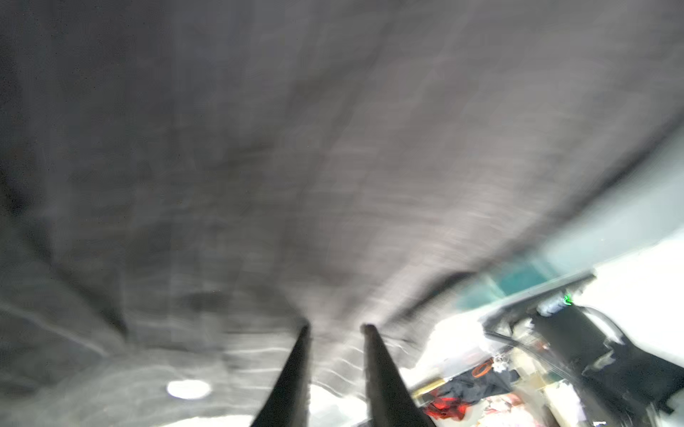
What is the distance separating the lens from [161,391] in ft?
0.337

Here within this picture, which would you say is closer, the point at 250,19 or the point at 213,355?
the point at 250,19

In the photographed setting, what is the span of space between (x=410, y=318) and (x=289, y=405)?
0.101 metres

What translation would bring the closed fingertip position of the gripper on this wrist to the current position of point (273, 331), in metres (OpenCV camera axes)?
(-0.027, -0.003, 0.007)

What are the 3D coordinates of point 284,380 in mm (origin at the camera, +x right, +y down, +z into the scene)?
(-15, 45, 68)

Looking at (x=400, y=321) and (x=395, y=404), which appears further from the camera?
(x=400, y=321)

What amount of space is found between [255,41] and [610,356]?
0.458 m

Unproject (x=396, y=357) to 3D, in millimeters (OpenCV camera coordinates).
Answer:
(42, 99, 172)

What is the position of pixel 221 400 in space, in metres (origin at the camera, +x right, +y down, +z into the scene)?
(-0.060, 0.092, 0.123)

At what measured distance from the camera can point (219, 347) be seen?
0.096 metres

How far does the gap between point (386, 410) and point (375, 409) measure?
0.018 metres

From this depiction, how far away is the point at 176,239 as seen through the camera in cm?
6.0

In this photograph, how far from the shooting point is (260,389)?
0.415 feet

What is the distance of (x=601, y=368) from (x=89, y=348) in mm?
461

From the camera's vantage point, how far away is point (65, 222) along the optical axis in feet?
0.159

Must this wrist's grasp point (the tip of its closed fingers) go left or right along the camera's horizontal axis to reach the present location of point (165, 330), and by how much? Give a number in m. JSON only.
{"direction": "left", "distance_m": 0.057}

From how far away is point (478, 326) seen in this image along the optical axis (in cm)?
29.1

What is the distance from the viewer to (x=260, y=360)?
0.364 ft

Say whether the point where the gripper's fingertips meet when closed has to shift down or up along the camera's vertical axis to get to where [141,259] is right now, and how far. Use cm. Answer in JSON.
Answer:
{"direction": "up", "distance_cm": 3.9}

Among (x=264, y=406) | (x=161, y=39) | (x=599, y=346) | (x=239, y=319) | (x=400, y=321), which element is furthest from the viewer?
(x=599, y=346)

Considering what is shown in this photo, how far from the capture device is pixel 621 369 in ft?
0.897

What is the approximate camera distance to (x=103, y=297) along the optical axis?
2.53 inches

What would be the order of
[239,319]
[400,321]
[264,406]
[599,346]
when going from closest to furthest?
[264,406] < [239,319] < [400,321] < [599,346]

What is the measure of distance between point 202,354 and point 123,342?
0.091 ft

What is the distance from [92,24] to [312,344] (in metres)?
0.125

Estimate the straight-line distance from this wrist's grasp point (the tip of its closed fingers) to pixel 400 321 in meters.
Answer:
0.060
